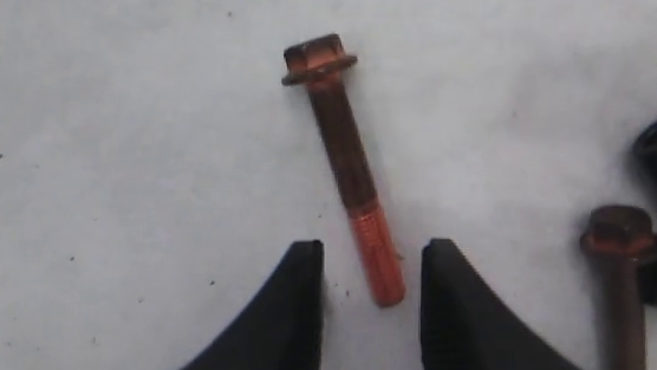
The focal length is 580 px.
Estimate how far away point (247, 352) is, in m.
0.076
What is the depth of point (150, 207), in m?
0.177
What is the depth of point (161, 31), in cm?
17.0
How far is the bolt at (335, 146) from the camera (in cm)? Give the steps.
Actual size: about 6.8 cm
Edges: (312, 39), (362, 265)
Apparent size = sqrt((362 - 312)^2 + (265 - 39)^2) = 231 px
Distance = focal length * actual size / apparent size = 580 * 6.8 / 231 = 17.1 cm
